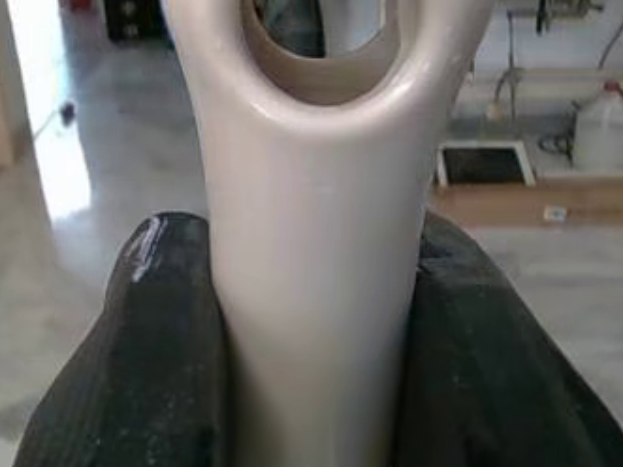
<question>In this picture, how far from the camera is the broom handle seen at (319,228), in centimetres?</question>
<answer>The depth is 7cm.</answer>
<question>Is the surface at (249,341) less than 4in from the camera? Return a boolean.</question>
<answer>True</answer>
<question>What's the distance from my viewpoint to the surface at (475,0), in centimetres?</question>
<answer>Estimated at 6cm.</answer>
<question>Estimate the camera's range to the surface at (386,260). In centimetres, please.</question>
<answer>Maybe 7cm.</answer>
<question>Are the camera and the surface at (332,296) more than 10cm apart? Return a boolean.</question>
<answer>False</answer>
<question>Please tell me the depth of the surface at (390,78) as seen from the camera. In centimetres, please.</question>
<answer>Depth: 7cm.</answer>
